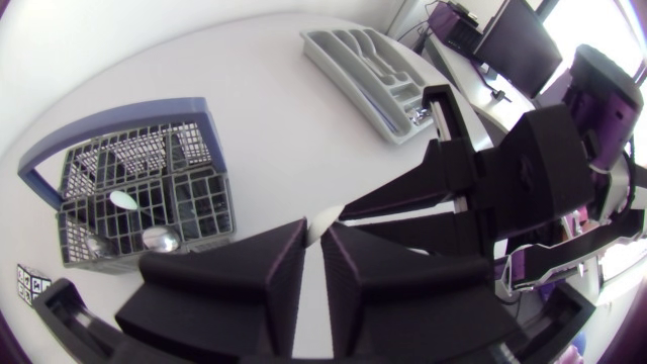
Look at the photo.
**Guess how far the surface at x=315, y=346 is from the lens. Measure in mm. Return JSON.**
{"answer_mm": 246}

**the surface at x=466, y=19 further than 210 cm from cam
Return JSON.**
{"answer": false}

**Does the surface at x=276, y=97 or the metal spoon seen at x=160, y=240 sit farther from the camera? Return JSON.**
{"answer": "surface at x=276, y=97"}

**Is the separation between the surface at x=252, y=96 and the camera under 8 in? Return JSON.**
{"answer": false}

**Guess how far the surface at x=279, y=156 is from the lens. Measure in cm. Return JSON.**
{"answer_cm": 37.8}

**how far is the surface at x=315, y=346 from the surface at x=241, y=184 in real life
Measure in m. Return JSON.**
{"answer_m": 0.265}

